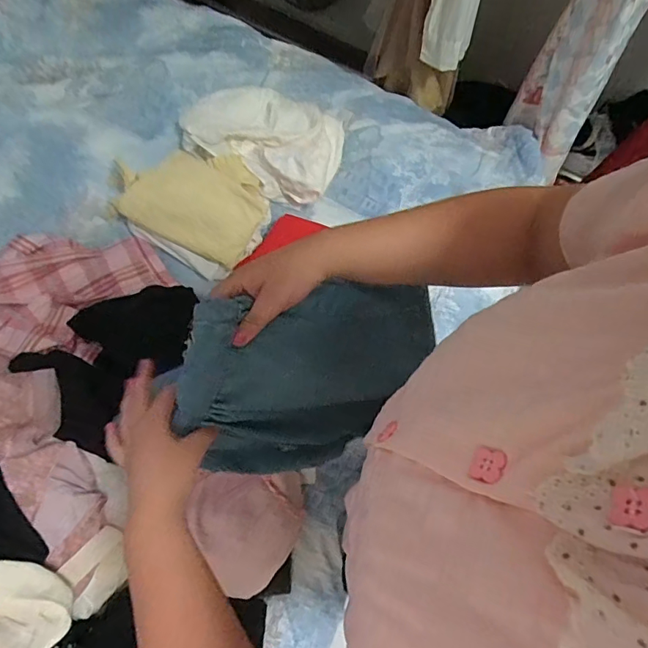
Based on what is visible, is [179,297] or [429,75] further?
[429,75]

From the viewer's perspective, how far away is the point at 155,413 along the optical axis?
16.38 inches

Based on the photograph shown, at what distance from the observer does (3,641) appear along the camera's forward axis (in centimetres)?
55.1

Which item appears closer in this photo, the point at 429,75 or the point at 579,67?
the point at 579,67

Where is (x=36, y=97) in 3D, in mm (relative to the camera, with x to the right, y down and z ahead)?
(-593, -467, 974)

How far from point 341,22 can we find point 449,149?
2.310 feet

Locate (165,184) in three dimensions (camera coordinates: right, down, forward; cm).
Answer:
(-29.6, -26.0, 88.0)

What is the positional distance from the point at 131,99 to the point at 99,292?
0.426 metres

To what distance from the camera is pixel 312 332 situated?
44.0 centimetres

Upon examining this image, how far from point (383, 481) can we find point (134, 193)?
0.783 m

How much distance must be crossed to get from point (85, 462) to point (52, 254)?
1.411ft

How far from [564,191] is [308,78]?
829mm

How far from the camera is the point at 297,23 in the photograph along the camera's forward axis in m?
1.490

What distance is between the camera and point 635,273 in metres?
0.217

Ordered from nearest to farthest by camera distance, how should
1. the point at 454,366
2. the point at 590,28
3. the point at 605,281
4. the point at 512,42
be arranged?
1. the point at 605,281
2. the point at 454,366
3. the point at 590,28
4. the point at 512,42

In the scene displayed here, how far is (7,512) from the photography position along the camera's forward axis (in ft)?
2.036

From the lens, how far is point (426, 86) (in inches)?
43.23

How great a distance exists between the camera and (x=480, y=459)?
216 millimetres

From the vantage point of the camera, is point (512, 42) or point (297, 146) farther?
point (512, 42)

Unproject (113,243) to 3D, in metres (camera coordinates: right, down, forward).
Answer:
(-0.416, -0.159, 0.936)

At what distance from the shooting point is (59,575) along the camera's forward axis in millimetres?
612

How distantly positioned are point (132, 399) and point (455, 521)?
33.4 cm

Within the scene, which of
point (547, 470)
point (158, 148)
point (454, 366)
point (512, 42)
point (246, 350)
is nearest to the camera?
point (547, 470)
